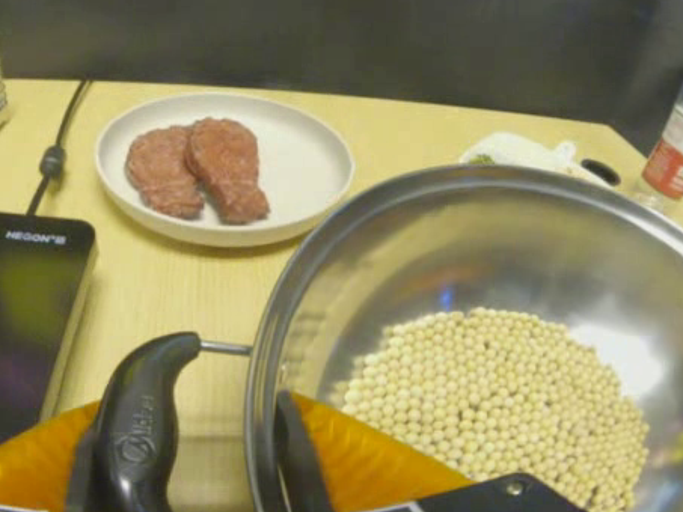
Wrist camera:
**Question:** Pick the farther one: the surface at x=525, y=24 or the pot at x=520, y=321.
**Answer:** surface at x=525, y=24

**Question:** Let me check the distance from the pot at x=520, y=321 to the surface at x=525, y=24. Give it in cm.
**Answer:** 52.8

**Question:** how much further back is the surface at x=216, y=279 compared to the surface at x=582, y=365
Give it in cm.
**Answer:** 6.4

**Question:** Judging from the image, how far is the surface at x=350, y=8 from the surface at x=582, y=365 (cm)?
**Answer:** 50.5

